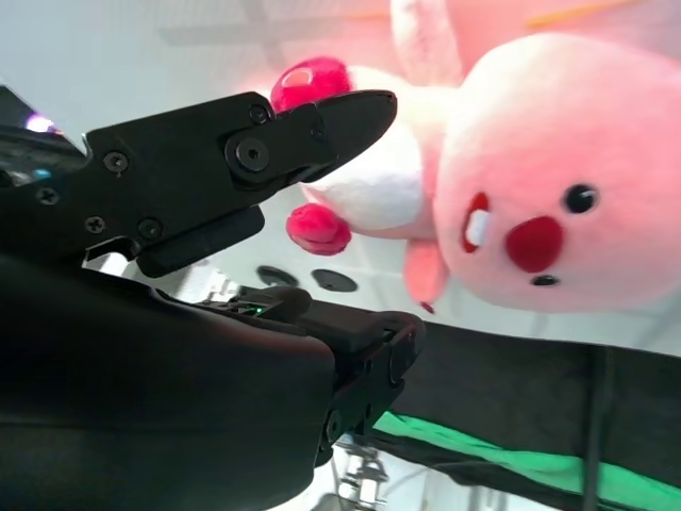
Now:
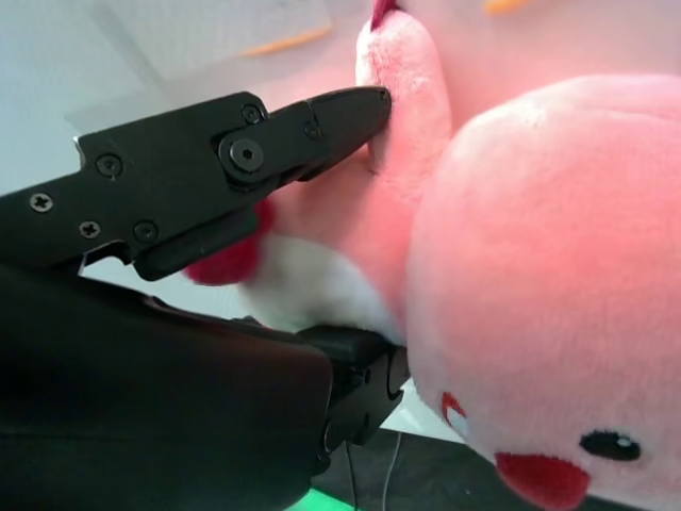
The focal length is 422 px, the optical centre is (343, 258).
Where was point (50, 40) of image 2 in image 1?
out of view
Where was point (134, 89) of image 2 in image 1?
[244, 25]
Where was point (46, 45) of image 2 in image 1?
out of view
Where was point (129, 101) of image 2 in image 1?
[235, 33]
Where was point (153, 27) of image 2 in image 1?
out of view
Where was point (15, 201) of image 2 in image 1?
on the gripper
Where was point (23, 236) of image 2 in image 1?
on the gripper
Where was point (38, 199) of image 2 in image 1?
on the gripper
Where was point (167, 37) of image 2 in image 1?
out of view
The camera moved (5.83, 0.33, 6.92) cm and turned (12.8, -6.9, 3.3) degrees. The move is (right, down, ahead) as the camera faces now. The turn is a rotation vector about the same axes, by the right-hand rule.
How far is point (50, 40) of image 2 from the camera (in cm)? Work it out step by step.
In image 1: out of view, so can't triangulate
Estimated depth ≈ 16.7 cm
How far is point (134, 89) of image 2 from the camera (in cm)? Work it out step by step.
In image 1: (244, 25)
Lens distortion: small
Corrected for the turn = (244, 25) rotated by (-12.8, 6.9, -3.3) degrees = (294, 143)
Shift in x = 294 - 134 = 160 px
Pixels from centre = 294 - 343 = -49 px
Depth = (focal length · move right - pixels from centre · move ahead) / shift = (422 · 5.83 - (-49) · 6.92) / 160 = (2460.26 - (-339.08)) / 160 = 2799.34 / 160 = 17.5 cm
